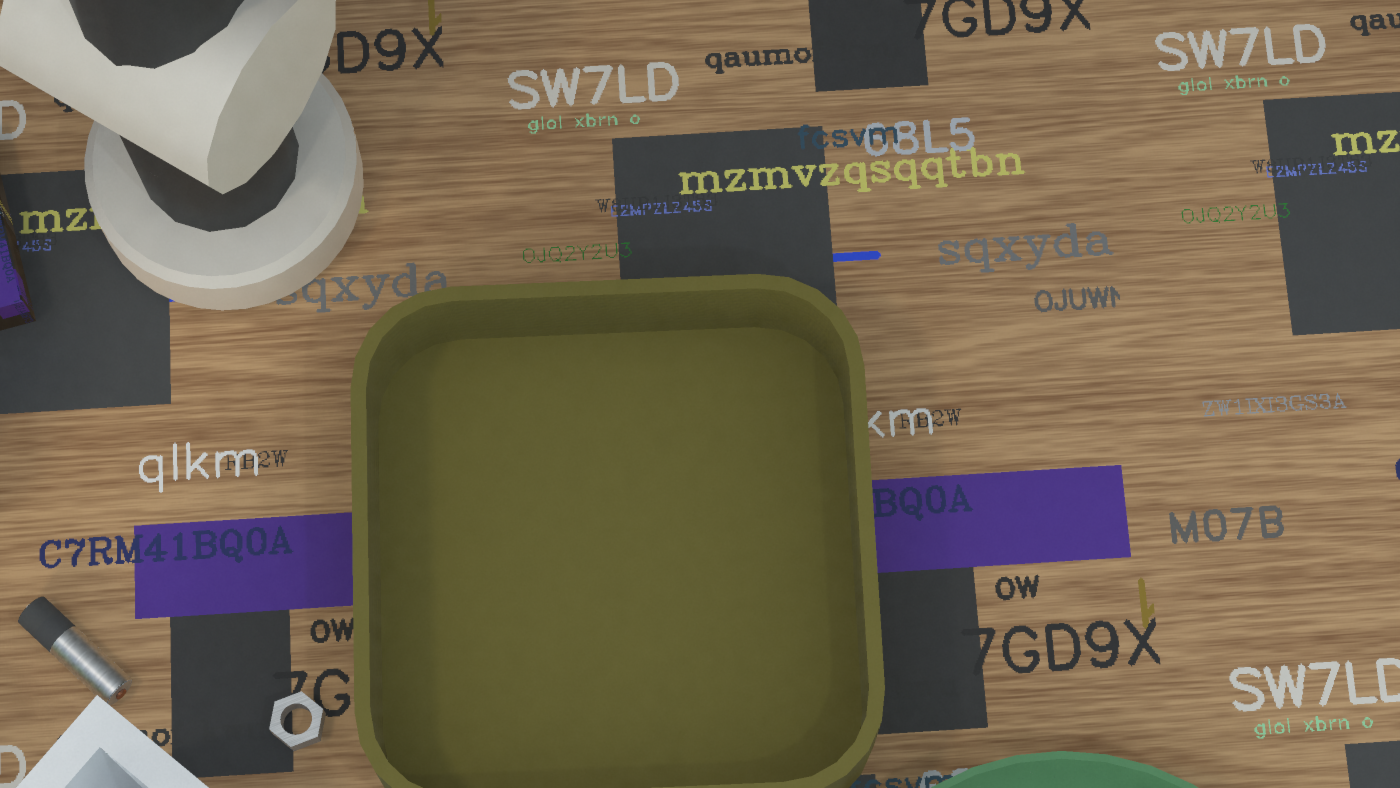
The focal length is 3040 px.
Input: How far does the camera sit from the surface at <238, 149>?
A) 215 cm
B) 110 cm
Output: B
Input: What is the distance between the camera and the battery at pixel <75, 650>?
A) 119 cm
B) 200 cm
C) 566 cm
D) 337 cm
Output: A
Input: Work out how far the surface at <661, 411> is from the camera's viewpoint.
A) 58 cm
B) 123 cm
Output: B
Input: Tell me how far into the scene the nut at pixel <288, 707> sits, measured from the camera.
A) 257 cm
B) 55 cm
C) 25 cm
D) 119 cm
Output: D
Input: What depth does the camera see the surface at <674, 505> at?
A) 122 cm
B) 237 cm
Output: A
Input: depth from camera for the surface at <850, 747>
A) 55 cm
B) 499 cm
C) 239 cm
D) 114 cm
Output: D
